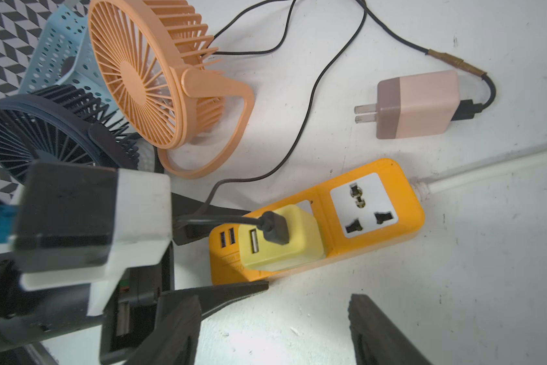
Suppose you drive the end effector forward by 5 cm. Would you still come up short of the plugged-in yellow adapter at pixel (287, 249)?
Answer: no
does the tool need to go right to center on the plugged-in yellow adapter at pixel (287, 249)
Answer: yes
